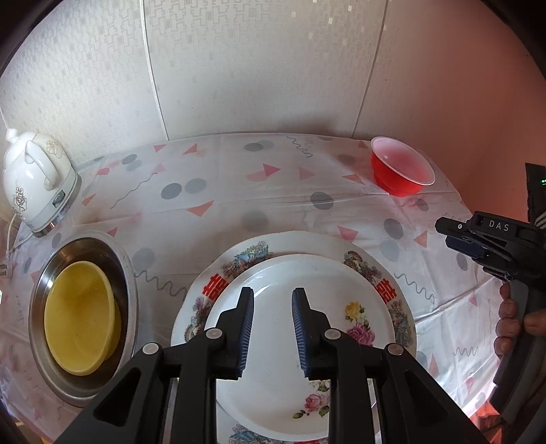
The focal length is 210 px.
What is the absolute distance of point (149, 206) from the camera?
0.793ft

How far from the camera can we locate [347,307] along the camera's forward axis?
0.568 feet

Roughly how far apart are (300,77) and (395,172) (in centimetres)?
23.0

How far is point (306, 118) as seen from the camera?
0.360m

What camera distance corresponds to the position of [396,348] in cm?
6.2

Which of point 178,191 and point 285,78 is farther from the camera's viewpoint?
point 285,78

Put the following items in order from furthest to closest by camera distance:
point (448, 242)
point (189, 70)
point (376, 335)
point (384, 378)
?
point (189, 70), point (448, 242), point (376, 335), point (384, 378)

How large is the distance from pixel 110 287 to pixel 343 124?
0.480 meters

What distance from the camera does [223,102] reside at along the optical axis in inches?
11.87

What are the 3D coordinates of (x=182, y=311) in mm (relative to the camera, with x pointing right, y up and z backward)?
(-69, -56, -143)

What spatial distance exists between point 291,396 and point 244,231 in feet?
0.559

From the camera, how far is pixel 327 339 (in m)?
0.073

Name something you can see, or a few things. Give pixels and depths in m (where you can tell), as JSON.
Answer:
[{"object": "white electric kettle", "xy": [32, 180]}, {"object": "steel basin", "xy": [126, 273], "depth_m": 0.141}, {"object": "yellow bowl", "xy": [80, 317]}]

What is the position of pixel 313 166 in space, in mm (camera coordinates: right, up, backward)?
(63, 108, -298)

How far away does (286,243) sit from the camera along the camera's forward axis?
0.604ft

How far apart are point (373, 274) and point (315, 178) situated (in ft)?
0.537

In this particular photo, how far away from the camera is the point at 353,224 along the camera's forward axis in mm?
243

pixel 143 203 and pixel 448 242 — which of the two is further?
pixel 143 203
